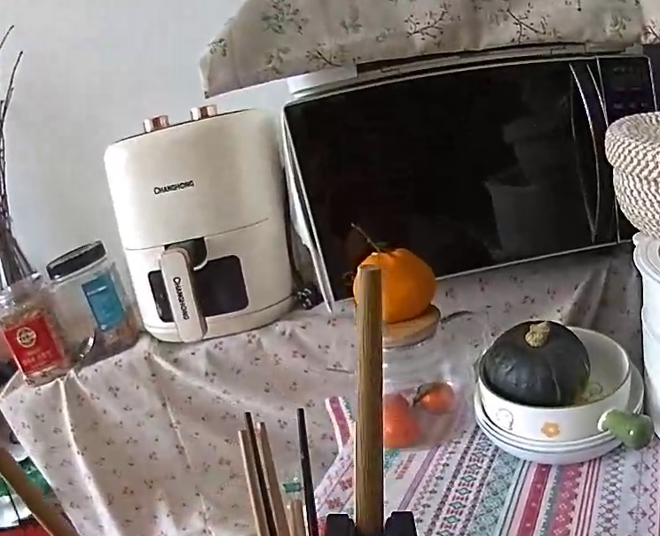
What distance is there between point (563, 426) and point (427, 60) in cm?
40.6

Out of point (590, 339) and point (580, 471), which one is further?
point (590, 339)

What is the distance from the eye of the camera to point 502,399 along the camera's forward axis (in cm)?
47.1

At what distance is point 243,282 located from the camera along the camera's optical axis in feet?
2.297

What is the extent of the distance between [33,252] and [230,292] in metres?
0.496

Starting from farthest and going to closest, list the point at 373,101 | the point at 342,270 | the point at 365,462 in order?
1. the point at 342,270
2. the point at 373,101
3. the point at 365,462

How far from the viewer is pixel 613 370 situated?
459 millimetres

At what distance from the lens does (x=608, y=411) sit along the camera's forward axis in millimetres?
416

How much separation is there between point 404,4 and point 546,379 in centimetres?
40.4

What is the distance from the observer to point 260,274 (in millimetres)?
709

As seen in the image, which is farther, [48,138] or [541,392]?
[48,138]

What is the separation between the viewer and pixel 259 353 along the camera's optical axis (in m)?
0.708

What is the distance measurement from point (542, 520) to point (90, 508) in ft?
2.215

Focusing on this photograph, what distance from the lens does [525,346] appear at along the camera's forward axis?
0.472 meters

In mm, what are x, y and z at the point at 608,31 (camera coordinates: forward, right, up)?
(523, 299, 286)

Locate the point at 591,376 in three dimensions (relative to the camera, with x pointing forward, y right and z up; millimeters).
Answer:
(468, 247, -95)

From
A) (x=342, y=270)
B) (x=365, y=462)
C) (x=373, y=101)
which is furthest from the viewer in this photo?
(x=342, y=270)

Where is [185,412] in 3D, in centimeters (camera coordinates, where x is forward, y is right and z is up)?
(72.6, -20.4, -19.5)

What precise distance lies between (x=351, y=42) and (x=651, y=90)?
1.189ft

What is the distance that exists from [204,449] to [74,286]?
0.987 ft

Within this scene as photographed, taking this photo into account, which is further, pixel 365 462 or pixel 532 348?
pixel 532 348

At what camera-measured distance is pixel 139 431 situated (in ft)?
2.378

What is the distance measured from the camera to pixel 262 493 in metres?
0.264
